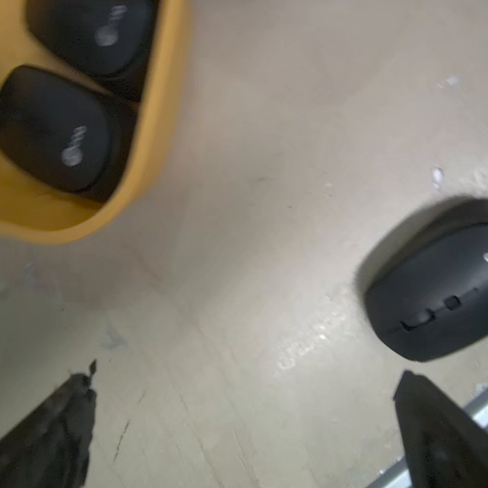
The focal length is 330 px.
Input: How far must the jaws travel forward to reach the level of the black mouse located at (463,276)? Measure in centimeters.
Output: 7.4
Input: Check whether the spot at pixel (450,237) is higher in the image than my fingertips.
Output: yes
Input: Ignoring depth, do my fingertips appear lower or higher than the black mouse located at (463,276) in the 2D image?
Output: lower
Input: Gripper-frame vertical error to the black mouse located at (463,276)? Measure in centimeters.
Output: 2.1 down
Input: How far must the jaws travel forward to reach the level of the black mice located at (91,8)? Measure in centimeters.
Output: 13.2
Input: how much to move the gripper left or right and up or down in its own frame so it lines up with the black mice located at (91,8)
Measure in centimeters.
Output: 8.3 left, 9.4 up
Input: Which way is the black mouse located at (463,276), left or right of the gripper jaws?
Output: right
